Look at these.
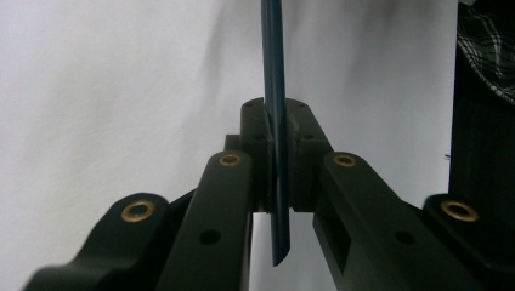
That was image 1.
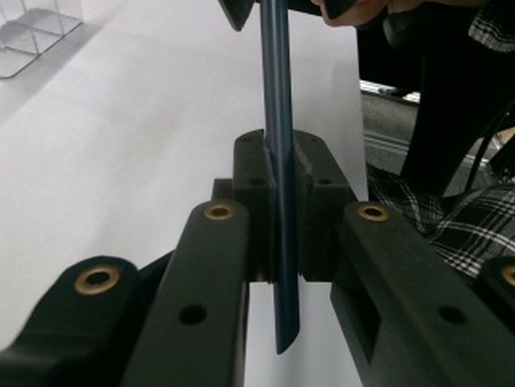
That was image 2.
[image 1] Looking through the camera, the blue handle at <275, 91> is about 0.10 meters away.
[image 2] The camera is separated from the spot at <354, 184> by 0.27 meters.
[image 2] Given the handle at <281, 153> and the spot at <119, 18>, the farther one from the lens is the spot at <119, 18>.
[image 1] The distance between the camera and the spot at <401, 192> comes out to 0.14 meters.
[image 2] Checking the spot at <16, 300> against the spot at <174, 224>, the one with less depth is the spot at <16, 300>.
